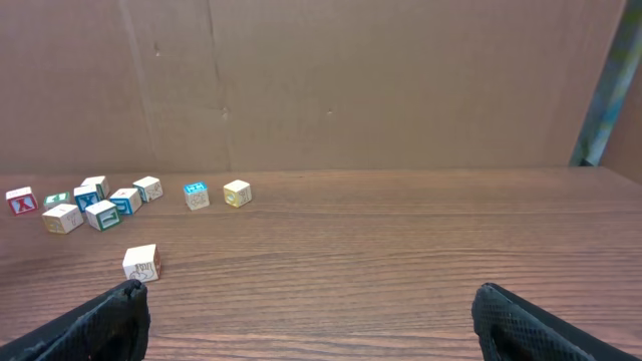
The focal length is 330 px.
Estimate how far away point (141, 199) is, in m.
0.531
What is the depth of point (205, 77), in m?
0.570
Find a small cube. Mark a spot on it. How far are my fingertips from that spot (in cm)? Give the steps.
Where the fingertips would meet: at (317, 298), depth ≈ 9.5 cm
Small cube: at (237, 192), depth ≈ 50.1 cm
Forward = object depth − fingertip depth = 50.1 − 9.5 = 40.6 cm
Right of the fingertips ≈ -12.4 cm
Down from the fingertips ≈ -1.5 cm
Straight-line distance = √(forward² + right² + down²) = √(40.6² + (-12.4)² + (-1.5)²) = 42.5 cm
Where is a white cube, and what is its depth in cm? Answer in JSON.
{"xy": [147, 186], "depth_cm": 52.3}
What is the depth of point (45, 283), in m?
0.363
